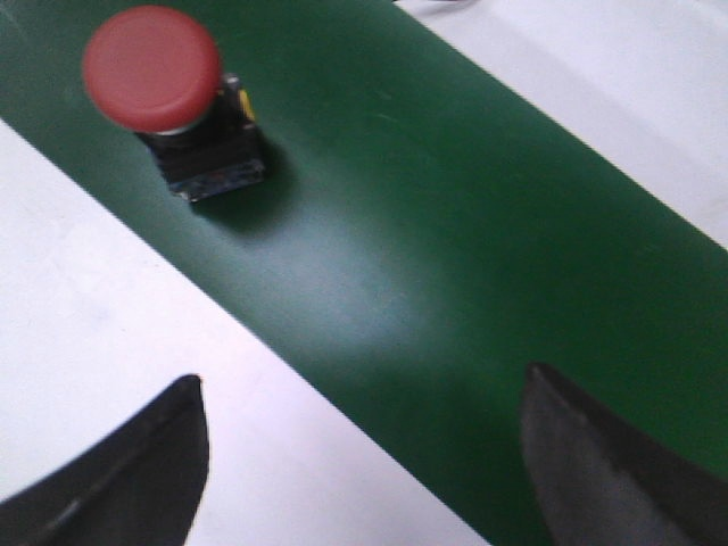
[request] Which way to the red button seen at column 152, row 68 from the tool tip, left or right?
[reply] left
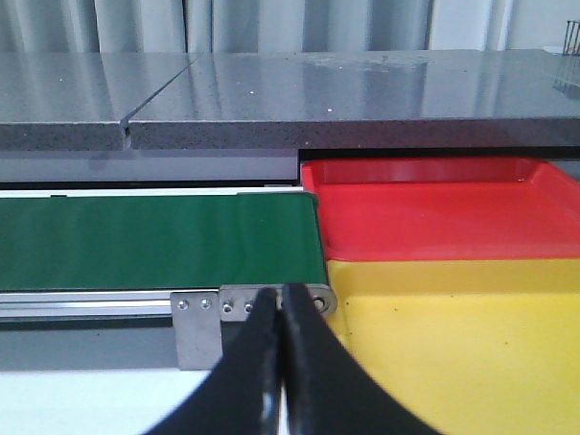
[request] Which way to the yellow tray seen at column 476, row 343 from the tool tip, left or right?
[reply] right
